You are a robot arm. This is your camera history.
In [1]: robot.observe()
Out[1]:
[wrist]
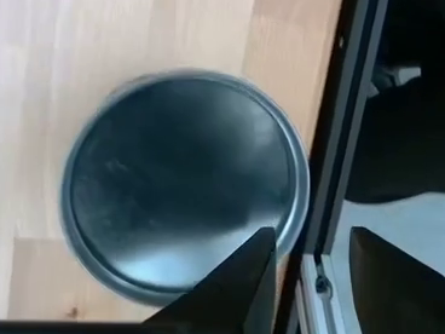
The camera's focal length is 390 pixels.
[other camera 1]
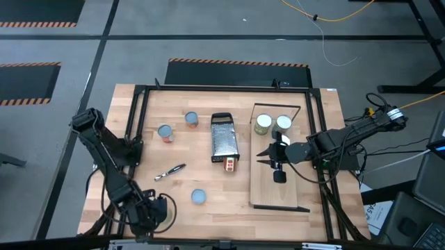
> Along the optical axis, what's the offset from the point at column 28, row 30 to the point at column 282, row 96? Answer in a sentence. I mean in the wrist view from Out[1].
The additional distance from the camera to the point at column 282, row 96, beyond the point at column 28, row 30, is 36 mm.
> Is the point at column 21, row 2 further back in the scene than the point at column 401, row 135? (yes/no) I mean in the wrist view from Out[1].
No
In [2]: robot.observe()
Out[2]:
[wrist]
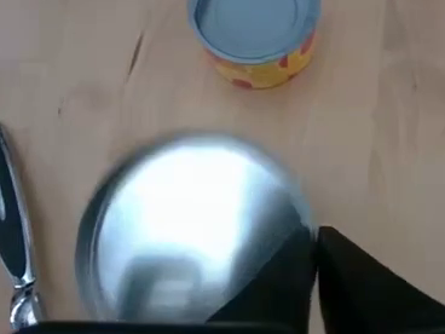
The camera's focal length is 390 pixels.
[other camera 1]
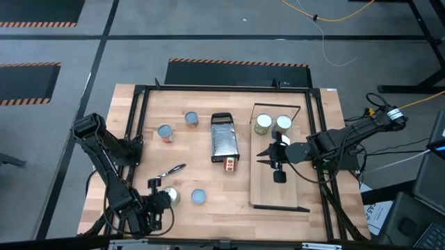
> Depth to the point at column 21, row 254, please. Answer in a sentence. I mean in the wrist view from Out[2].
The camera sees the point at column 21, row 254 at a depth of 210 mm.
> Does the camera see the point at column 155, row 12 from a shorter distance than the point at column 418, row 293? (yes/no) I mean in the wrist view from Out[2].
No
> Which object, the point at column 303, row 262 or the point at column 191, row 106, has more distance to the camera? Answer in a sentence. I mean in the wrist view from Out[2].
Comparing how far the point at column 303, row 262 and the point at column 191, row 106 are from the camera, the farther is the point at column 191, row 106.
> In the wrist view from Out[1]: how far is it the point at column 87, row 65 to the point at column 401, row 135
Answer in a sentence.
A string stretched from the point at column 87, row 65 to the point at column 401, row 135 would measure 392 mm.
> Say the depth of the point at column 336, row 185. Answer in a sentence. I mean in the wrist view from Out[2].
Looking through the camera, the point at column 336, row 185 is about 199 mm away.
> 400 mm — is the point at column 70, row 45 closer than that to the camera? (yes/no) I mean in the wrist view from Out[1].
Yes
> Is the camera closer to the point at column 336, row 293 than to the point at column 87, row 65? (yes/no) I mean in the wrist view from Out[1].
No
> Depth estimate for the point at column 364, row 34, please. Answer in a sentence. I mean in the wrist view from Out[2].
The photo places the point at column 364, row 34 at a depth of 209 mm.
